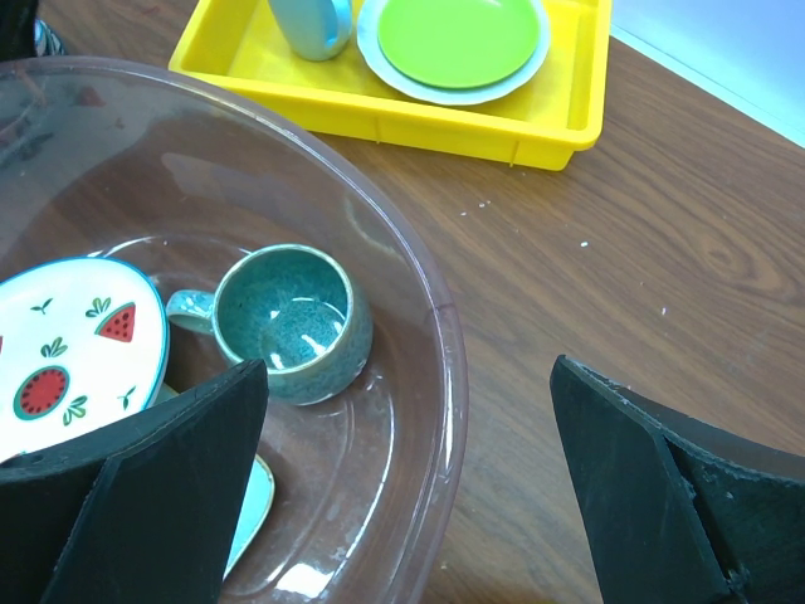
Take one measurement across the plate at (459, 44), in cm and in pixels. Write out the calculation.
Real size ≈ 14.3 cm
Opposite edges: (380, 44), (536, 44)
Size in pixels = 536 − 380 = 156 px
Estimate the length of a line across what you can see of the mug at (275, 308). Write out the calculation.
Real size ≈ 11.0 cm
Opposite edges: (228, 272), (359, 372)
Size in pixels = √((359 − 228)² + (372 − 272)²) = 165 px
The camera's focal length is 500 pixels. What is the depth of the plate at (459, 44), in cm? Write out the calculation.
Depth = focal length × real size / size in pixels = 500 × 14.3 / 156 = 45.8 cm
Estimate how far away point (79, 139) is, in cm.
34.1
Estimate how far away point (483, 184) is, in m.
0.451
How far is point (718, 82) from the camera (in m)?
0.497
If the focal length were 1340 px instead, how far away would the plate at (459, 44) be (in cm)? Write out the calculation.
Depth = focal length × real size / size in pixels = 1340 × 14.3 / 156 = 122.8 cm
